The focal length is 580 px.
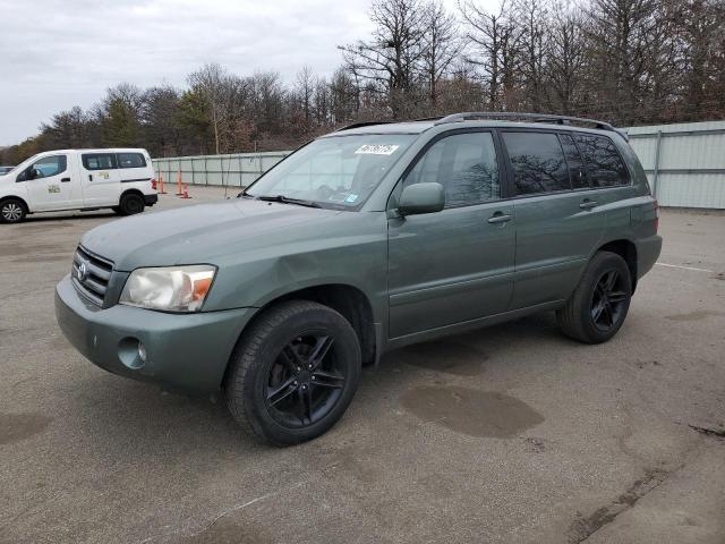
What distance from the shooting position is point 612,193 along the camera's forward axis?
15.6 feet

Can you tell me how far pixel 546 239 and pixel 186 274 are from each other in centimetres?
263

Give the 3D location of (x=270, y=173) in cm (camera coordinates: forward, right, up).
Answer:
(454, -72, 76)

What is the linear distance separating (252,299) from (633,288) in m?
3.73

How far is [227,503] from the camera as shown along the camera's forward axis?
8.70ft

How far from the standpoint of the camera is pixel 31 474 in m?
2.90

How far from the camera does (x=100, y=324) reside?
285 cm

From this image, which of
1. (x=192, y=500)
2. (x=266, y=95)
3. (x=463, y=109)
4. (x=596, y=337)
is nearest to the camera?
(x=192, y=500)

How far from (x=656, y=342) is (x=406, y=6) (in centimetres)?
3558

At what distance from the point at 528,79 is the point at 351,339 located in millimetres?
27532

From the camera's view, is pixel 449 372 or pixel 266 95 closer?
pixel 449 372

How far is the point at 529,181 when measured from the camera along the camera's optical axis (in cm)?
422

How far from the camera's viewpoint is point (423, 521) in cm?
253

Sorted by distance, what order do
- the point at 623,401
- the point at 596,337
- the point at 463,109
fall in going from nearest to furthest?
1. the point at 623,401
2. the point at 596,337
3. the point at 463,109

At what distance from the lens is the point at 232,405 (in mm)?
2959

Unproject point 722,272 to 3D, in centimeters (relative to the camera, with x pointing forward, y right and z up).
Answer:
(782, 483, -1)

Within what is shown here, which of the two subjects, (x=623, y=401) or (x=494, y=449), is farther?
(x=623, y=401)

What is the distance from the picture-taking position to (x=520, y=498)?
2.70 meters

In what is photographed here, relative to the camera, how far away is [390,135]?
3.89 metres

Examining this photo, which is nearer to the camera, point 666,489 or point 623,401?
point 666,489

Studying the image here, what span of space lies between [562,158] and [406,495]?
296 cm

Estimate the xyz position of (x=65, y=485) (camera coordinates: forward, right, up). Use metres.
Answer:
(2.79, -1.43, -1.03)

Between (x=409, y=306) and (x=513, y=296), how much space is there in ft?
3.23
